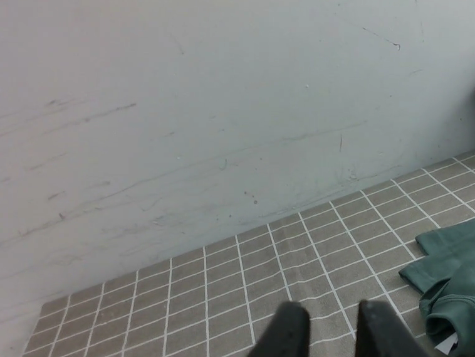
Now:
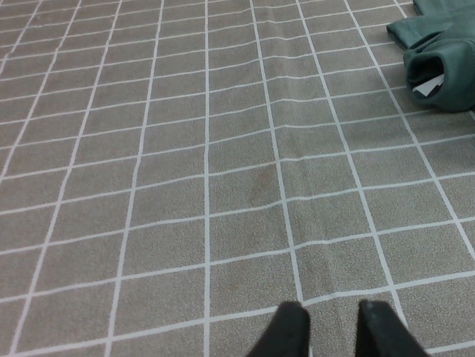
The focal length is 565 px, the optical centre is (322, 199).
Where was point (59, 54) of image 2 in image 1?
[126, 351]
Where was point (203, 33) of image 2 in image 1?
[245, 305]
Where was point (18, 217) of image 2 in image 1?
out of view
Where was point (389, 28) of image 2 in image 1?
[401, 273]
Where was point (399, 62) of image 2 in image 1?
[417, 306]
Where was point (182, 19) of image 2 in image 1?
[224, 293]
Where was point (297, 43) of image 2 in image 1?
[326, 301]
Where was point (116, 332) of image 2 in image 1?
out of view
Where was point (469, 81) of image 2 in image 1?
out of view
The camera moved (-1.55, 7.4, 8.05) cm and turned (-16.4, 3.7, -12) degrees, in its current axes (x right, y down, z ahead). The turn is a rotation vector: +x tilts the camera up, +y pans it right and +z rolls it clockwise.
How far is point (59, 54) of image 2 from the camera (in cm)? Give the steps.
In image 1: (126, 351)
Lens distortion: small
With the camera's turn undone = (126, 351) rotated by (16.4, -3.7, 12) degrees = (79, 141)
Disparity in y = 141 - 54 = 87 px
Pixels from centre = 141 - 199 = -58 px
Depth = (focal length * move down - pixels from centre * move ahead) / disparity = (565 * 7.4 - (-58) * 8.05) / 87 = (4181 - (-466.9)) / 87 = 4647.9 / 87 = 53.4 cm
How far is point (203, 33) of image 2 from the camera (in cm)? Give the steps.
In image 1: (245, 305)
Lens distortion: small
With the camera's turn undone = (245, 305) rotated by (16.4, -3.7, 12) degrees = (205, 121)
Disparity in y = 121 - 33 = 88 px
Pixels from centre = 121 - 199 = -78 px
Depth = (focal length * move down - pixels from centre * move ahead) / disparity = (565 * 7.4 - (-78) * 8.05) / 88 = (4181 - (-627.9)) / 88 = 4808.9 / 88 = 54.6 cm
